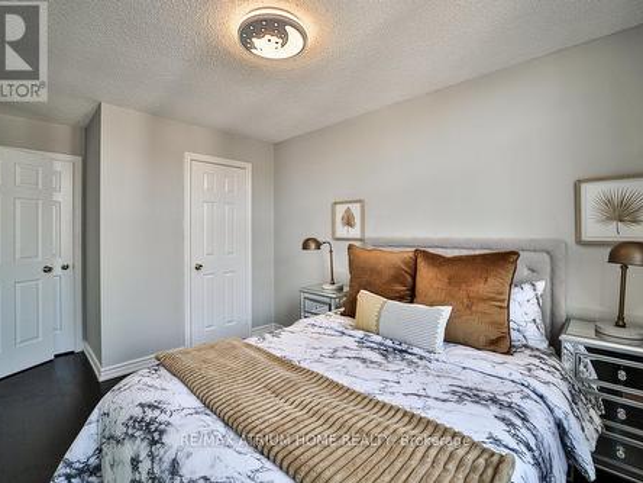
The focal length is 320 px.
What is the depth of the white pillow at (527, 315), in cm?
181.4
